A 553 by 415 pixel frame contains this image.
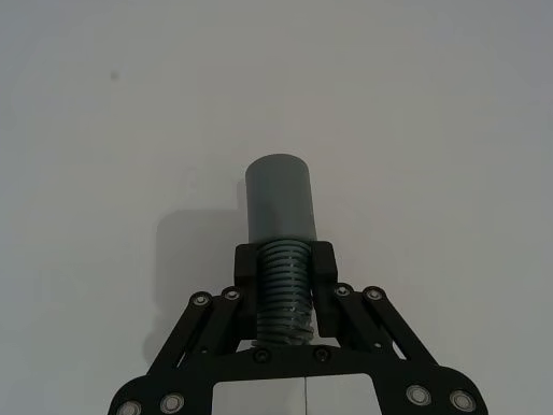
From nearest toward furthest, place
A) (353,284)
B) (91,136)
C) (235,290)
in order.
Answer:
(235,290)
(353,284)
(91,136)

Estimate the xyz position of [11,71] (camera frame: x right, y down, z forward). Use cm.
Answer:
(-16.2, -8.3, 25.4)

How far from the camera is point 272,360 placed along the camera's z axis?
0.383ft

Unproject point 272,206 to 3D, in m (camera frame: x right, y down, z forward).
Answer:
(-0.002, 0.000, 0.177)

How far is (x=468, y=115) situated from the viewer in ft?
0.78

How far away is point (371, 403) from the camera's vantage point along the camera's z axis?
0.10 m

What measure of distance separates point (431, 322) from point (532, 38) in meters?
0.20

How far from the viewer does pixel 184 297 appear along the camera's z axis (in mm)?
192

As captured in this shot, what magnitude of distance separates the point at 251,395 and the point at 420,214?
137 millimetres

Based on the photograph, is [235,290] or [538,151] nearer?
[235,290]

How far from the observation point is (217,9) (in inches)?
10.90

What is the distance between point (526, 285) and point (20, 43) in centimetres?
31.8

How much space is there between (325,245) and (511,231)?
10.3 centimetres

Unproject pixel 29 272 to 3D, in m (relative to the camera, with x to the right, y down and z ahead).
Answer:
(-0.118, 0.031, 0.198)

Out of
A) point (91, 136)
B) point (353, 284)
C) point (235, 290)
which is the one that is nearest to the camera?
point (235, 290)

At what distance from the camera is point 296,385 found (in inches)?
4.32

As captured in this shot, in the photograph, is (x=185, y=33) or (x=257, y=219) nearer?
(x=257, y=219)

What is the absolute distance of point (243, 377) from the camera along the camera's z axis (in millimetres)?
112

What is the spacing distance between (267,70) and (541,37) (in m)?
0.17

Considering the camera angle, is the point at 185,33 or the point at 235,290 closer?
the point at 235,290

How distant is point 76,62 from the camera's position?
0.842 ft

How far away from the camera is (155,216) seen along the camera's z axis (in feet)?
0.69
